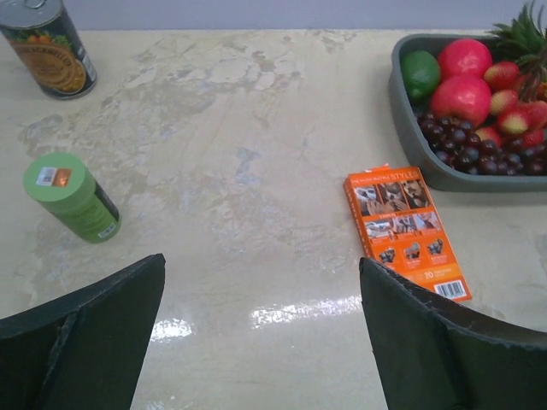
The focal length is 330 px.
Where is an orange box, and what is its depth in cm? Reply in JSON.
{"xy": [396, 215], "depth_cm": 40.0}
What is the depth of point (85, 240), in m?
0.36
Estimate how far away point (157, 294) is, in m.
0.14
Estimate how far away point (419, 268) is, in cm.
37.5
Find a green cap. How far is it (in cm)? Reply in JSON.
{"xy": [57, 179], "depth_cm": 28.3}
